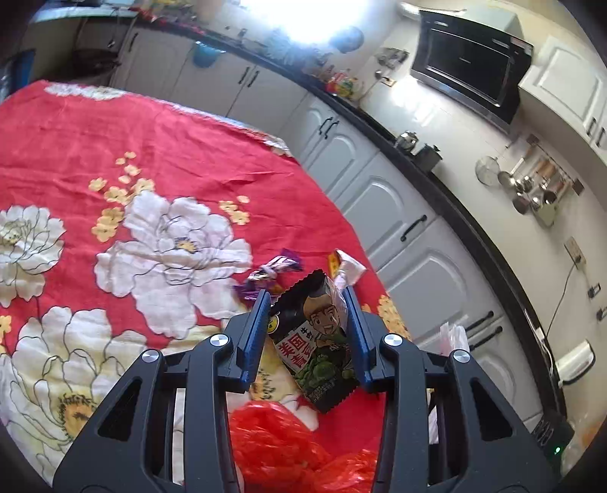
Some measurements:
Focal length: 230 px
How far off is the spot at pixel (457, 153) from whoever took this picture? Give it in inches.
43.3 in.

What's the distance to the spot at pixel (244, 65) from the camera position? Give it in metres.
1.074 m.

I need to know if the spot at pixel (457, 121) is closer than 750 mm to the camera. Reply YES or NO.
NO.

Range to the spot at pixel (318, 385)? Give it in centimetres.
10.5 cm.

